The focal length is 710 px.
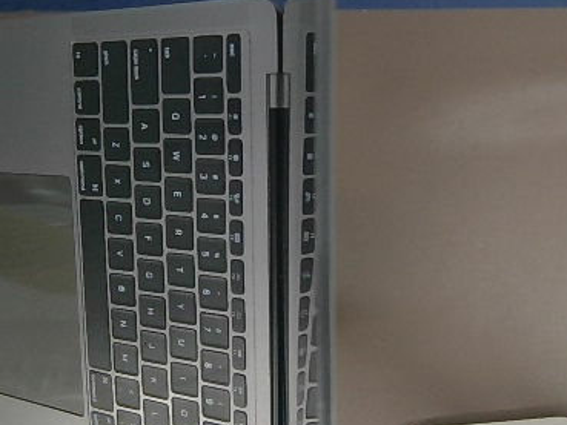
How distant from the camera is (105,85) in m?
0.37

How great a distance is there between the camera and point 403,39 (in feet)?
1.57

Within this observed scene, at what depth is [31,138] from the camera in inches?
15.84

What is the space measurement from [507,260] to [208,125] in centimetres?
29.5

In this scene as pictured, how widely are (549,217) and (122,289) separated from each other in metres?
0.33

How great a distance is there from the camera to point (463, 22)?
1.593ft

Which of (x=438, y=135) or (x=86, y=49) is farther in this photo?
(x=438, y=135)

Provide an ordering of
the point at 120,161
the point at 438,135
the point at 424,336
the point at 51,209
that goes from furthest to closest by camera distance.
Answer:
the point at 424,336
the point at 438,135
the point at 51,209
the point at 120,161

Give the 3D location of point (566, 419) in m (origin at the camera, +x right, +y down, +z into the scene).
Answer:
(0.226, 0.166, 0.575)

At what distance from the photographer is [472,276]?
0.53 m

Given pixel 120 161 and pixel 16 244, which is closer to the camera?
pixel 120 161

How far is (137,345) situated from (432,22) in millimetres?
286

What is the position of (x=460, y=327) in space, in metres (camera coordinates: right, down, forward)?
(0.133, 0.087, 0.540)

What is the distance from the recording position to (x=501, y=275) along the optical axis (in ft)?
1.76

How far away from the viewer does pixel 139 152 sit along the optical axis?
362mm

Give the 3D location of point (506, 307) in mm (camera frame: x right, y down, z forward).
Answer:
(169, 72, 545)

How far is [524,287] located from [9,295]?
36.7 cm

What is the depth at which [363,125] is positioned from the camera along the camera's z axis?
485 millimetres

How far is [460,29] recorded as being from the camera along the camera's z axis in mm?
486

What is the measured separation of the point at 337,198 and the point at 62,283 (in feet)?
0.63

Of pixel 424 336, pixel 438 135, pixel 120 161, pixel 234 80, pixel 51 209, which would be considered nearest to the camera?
pixel 234 80

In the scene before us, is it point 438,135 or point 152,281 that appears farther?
point 438,135

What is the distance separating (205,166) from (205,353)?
0.10 m
